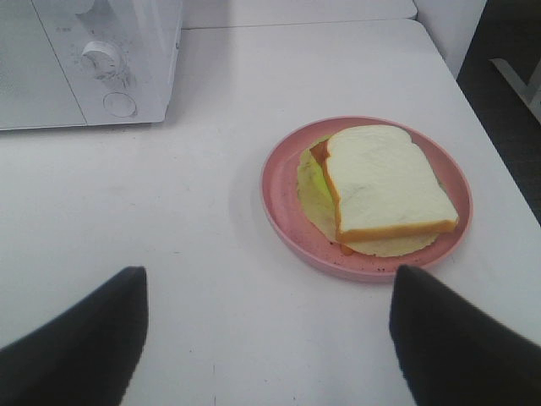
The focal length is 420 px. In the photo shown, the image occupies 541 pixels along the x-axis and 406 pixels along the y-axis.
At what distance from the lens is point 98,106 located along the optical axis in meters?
0.49

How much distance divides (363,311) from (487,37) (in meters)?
1.99

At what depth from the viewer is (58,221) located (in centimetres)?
44.3

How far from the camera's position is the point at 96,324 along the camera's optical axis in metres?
0.09

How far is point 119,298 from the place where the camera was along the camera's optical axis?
0.10m

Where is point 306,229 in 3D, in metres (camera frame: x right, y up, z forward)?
(0.036, -0.043, 0.423)

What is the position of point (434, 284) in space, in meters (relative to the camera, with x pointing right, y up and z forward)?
(0.040, -0.024, 0.105)

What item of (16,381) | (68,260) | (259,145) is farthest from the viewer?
(259,145)

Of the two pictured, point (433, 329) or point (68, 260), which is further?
point (68, 260)

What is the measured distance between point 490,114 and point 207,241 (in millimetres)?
1522

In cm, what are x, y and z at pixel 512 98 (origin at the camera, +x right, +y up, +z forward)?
(94.6, 34.6, 166.8)

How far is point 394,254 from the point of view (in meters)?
0.39

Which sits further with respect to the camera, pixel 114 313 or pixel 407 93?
pixel 407 93

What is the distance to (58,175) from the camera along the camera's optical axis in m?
0.48

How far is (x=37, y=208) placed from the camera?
455mm

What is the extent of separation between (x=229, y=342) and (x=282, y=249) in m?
0.10

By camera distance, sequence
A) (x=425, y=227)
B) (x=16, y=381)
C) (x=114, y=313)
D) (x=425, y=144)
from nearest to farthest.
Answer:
(x=16, y=381) < (x=114, y=313) < (x=425, y=227) < (x=425, y=144)

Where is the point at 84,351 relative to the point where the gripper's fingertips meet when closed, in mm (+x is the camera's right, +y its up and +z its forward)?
(-36, 0, -39)

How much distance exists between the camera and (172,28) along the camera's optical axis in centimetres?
58.5

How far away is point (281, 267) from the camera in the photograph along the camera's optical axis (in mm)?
400

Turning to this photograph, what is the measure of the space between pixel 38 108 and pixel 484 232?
0.50 m

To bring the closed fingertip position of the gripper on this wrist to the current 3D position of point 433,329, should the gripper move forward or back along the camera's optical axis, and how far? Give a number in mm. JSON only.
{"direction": "back", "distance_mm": 24}

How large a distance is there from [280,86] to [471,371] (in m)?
0.54

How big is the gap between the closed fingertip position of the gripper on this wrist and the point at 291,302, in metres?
0.27

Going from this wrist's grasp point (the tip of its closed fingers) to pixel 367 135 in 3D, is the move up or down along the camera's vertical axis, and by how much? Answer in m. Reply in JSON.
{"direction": "up", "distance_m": 0.085}

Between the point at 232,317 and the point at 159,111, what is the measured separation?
0.26 metres

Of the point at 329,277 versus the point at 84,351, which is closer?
the point at 84,351
